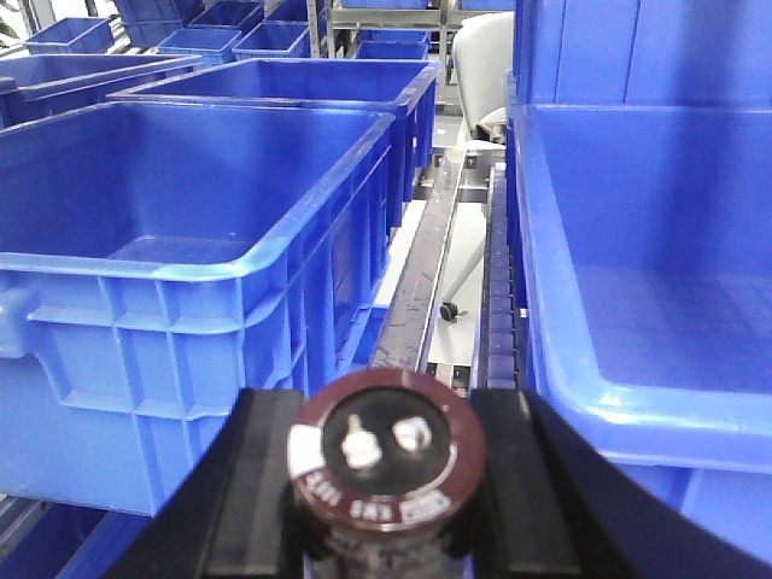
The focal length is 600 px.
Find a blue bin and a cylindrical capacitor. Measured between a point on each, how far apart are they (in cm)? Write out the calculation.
Blue bin: pixel (194, 247), depth ≈ 66.9 cm
Cylindrical capacitor: pixel (387, 446), depth ≈ 8.8 cm
Offset across the image ≈ 22.1 cm
Depth offset = 66.9 - 8.8 = 58.1 cm
Distance = sqrt(offset across the image^2 + depth offset^2) = sqrt(22.1^2 + 58.1^2) = 62.2 cm
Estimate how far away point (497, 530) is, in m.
0.080
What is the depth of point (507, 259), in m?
0.664
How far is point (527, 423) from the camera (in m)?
0.102
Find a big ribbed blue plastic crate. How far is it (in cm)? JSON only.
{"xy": [320, 83], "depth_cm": 103.3}
